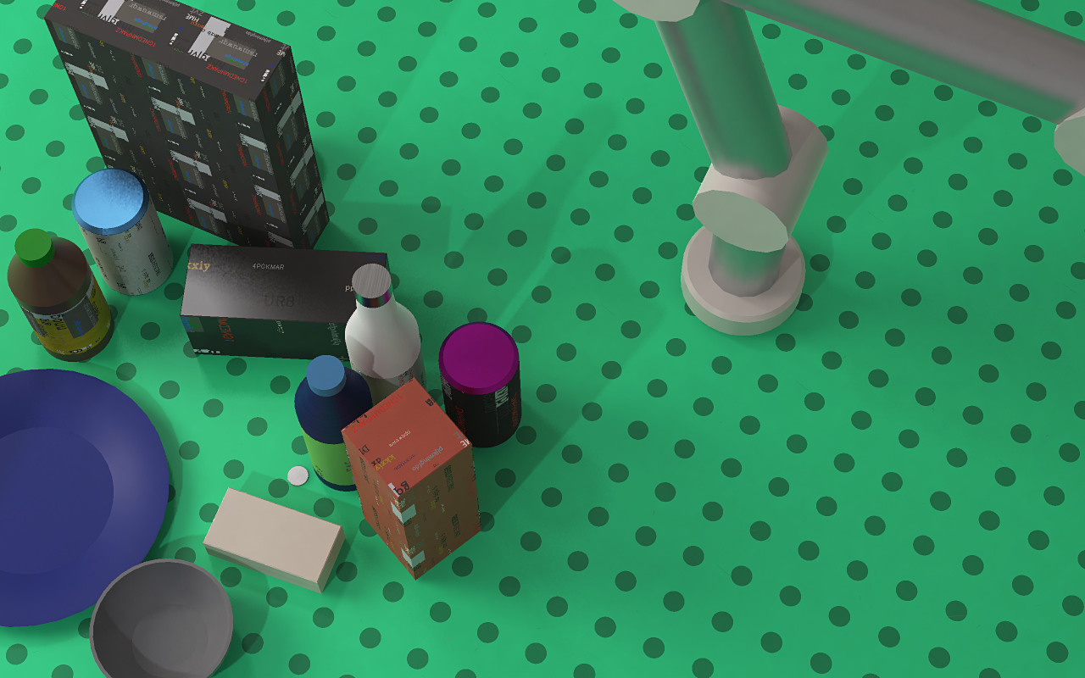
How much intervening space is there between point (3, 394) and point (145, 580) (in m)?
0.224

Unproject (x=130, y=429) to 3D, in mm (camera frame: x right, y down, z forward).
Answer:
(-357, 78, 1644)

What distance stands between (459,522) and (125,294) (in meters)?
0.392

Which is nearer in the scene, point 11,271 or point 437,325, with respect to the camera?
point 11,271

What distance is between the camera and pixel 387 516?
151.2 centimetres

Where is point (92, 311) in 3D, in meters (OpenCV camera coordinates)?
(-0.387, -0.024, 1.638)

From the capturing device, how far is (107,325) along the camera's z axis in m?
1.679

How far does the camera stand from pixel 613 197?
5.757ft

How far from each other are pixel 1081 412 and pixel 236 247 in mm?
749

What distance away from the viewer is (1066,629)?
1574 mm

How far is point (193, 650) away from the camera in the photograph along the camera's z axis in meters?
1.569

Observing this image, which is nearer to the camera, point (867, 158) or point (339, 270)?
point (339, 270)

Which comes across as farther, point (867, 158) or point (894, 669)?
point (867, 158)

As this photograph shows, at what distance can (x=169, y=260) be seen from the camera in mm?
1711

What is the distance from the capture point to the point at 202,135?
1565mm

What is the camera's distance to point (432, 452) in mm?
1438

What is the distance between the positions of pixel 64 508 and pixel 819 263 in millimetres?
699
